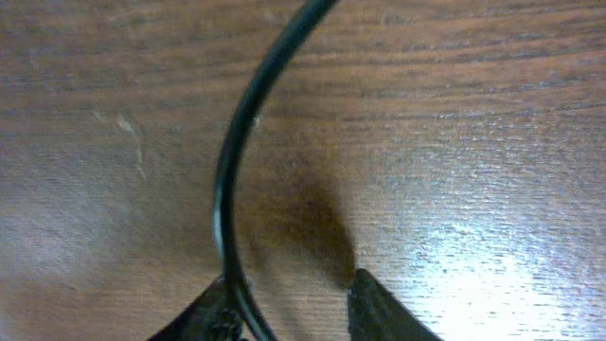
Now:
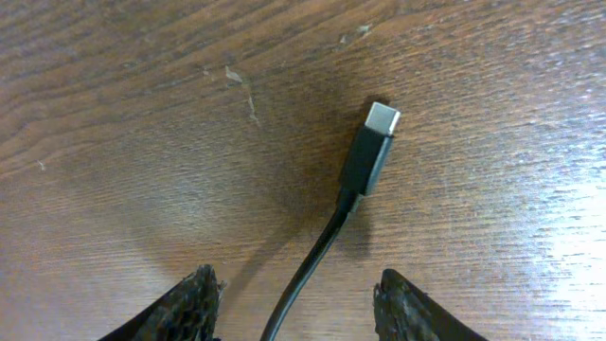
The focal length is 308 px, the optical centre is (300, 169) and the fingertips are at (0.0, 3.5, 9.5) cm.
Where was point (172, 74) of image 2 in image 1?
[57, 103]
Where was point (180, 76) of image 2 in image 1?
[65, 108]
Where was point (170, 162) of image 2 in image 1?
[31, 192]
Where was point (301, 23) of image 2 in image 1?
[201, 96]
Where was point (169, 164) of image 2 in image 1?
[29, 193]
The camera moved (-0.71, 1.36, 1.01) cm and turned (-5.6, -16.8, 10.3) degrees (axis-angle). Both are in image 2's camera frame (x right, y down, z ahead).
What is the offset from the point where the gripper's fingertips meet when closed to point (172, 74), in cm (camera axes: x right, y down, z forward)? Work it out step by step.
In image 1: (57, 103)
Lens distortion: small
Corrected for the turn = (57, 103) rotated by (5.6, 16.8, -10.3) degrees = (167, 115)
Shift in y = 115 - 74 = 41 px
Pixels from centre = 115 - 169 = -54 px
Depth = (focal length · move down - pixels from centre · move ahead) / shift = (308 · 1.36 - (-54) · 1.01) / 41 = (418.88 - (-54.54)) / 41 = 473.42 / 41 = 11.5 cm
Right of the camera = (x - centre x) · depth / focal length = (172 - 300) · 11.5 / 308 = -4.8 cm
Down from the camera = (y - centre y) · depth / focal length = (74 - 169) · 11.5 / 308 = -3.5 cm
Offset = (right, down, depth) - fingertips = (-4.8, -3.5, 11.5) - (0.0, 3.5, 9.5) = (-4.8, -7.0, 2.0) cm
Between the fingers? no
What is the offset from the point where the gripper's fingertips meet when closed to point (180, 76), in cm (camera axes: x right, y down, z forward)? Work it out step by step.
In image 1: (65, 108)
Lens distortion: small
Corrected for the turn = (65, 108) rotated by (5.6, 16.8, -10.3) degrees = (174, 118)
Shift in y = 118 - 76 = 42 px
Pixels from centre = 118 - 169 = -51 px
Depth = (focal length · move down - pixels from centre · move ahead) / shift = (308 · 1.36 - (-51) · 1.01) / 42 = (418.88 - (-51.51)) / 42 = 470.39 / 42 = 11.2 cm
Right of the camera = (x - centre x) · depth / focal length = (180 - 300) · 11.2 / 308 = -4.4 cm
Down from the camera = (y - centre y) · depth / focal length = (76 - 169) · 11.2 / 308 = -3.4 cm
Offset = (right, down, depth) - fingertips = (-4.4, -3.4, 11.2) - (0.0, 3.5, 9.5) = (-4.4, -6.9, 1.7) cm
Between the fingers? no
